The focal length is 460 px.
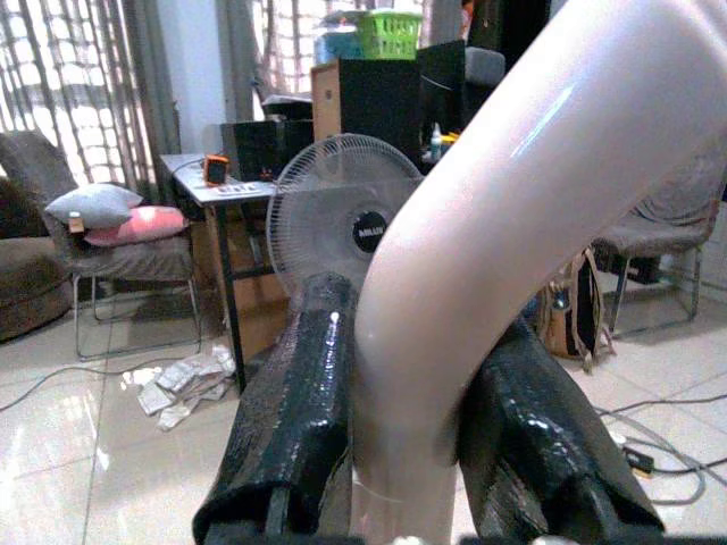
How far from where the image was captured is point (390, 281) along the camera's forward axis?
0.219ft

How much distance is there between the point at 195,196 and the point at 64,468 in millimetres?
744

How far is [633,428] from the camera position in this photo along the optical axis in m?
1.20

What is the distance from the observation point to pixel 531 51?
0.210 ft

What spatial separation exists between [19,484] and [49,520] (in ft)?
0.55

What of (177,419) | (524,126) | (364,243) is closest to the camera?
(524,126)

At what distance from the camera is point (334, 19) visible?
1.21m

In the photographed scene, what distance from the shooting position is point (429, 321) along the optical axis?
0.209 ft

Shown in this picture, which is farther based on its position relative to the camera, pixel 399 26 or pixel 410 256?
pixel 399 26

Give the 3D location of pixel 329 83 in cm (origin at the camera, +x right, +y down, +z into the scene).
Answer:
(-8.2, -45.6, 113.4)

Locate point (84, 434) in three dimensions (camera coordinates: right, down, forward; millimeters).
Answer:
(-754, 451, 1243)

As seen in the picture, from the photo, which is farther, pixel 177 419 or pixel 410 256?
pixel 177 419

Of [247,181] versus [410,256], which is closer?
[410,256]

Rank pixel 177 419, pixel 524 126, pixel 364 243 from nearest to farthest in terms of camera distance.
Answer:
1. pixel 524 126
2. pixel 364 243
3. pixel 177 419

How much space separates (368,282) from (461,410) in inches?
1.00

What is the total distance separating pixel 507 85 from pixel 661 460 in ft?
4.39

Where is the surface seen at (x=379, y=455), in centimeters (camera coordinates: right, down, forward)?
(0.3, 3.1, 7.7)

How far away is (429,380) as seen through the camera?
6.7cm

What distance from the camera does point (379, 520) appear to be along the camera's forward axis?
3.42 inches

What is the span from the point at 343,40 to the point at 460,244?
4.127ft

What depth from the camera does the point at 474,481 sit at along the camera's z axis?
0.07 meters

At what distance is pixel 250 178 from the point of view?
1306 mm
